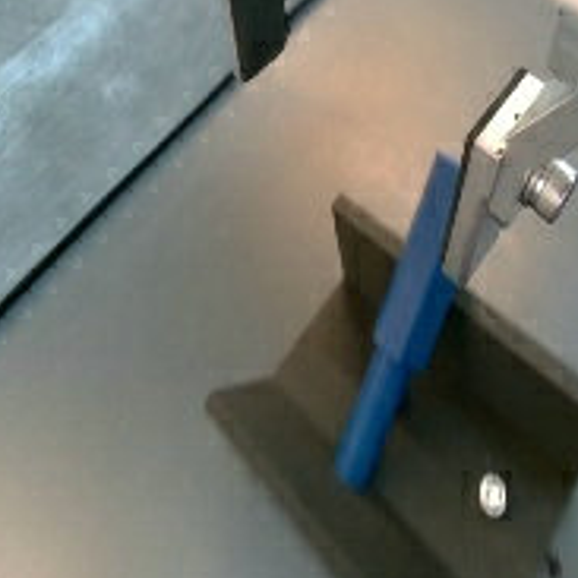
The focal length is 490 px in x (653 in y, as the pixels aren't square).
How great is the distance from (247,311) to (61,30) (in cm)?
17.6

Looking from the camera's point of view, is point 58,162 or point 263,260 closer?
point 263,260

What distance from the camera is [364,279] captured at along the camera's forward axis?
22.5cm

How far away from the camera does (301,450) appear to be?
7.75 inches

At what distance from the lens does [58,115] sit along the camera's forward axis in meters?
0.297

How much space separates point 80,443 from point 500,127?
22.2 centimetres

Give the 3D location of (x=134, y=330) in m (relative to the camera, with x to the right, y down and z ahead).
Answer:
(-0.081, 0.016, 0.268)

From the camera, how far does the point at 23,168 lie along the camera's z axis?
0.954 feet

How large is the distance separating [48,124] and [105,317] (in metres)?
0.096

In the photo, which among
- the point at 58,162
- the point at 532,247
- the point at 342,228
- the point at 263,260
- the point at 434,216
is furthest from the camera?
the point at 58,162

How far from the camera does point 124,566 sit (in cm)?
21.8

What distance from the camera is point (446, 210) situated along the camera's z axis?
158mm

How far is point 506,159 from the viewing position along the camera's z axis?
95mm

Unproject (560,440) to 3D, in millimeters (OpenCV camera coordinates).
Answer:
(99, 41, 174)

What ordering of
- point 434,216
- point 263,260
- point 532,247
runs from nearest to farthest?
point 434,216 < point 532,247 < point 263,260

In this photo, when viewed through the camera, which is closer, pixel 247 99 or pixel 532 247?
pixel 532 247

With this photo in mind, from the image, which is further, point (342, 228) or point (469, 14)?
point (469, 14)

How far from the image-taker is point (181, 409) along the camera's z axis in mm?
243

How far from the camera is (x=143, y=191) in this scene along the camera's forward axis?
0.312 m

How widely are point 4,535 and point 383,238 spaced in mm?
197

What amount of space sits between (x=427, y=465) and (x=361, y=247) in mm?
72

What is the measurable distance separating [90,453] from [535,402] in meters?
0.197

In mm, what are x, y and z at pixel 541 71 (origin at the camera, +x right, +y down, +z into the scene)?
(155, -100, 284)
